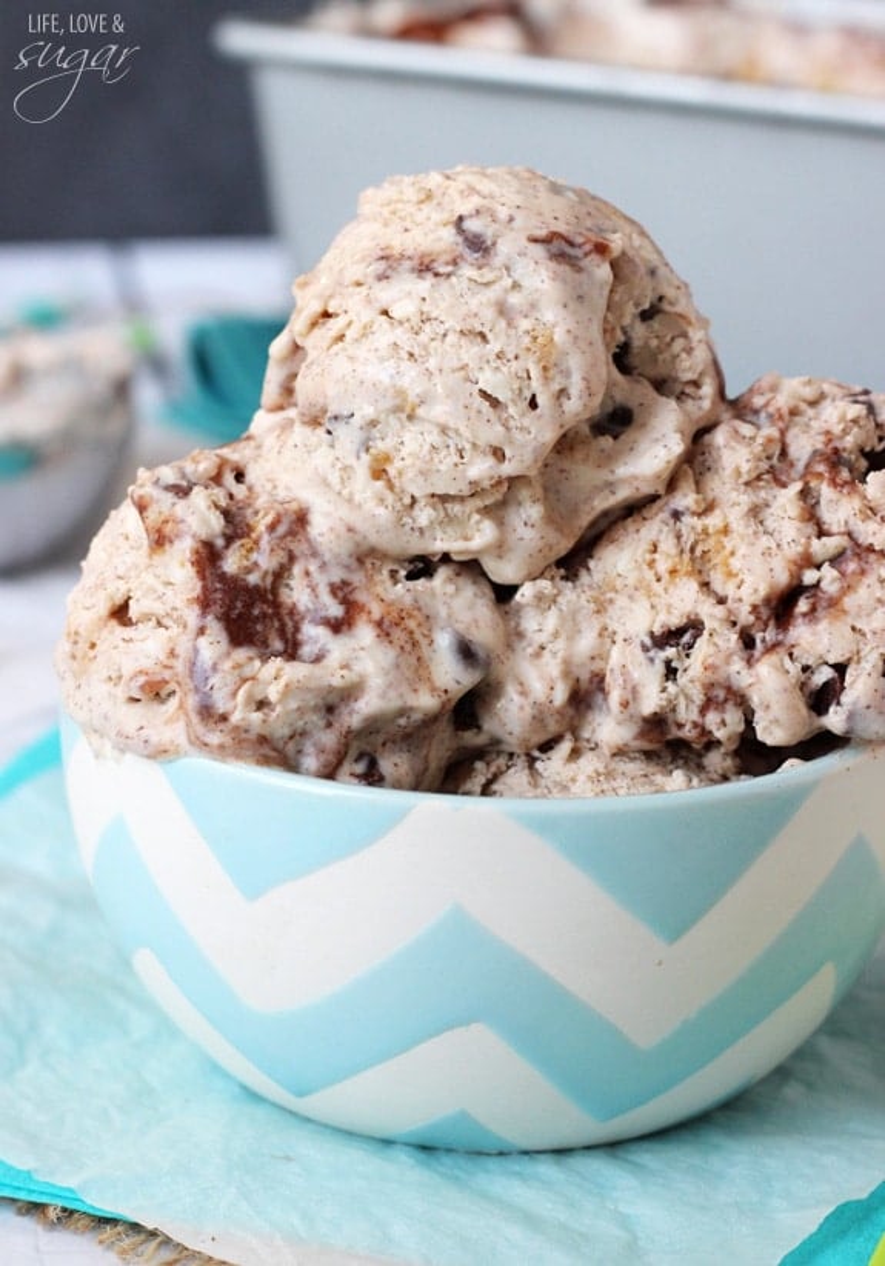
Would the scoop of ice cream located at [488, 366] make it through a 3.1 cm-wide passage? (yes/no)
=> no
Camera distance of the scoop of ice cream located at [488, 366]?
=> 34.7 cm
